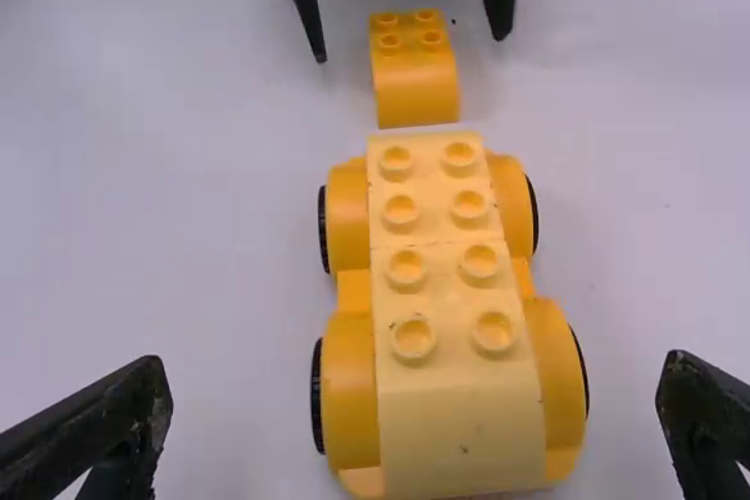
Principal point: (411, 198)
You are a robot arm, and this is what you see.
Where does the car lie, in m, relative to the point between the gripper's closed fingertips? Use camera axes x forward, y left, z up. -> 0.009, -0.007, 0.009
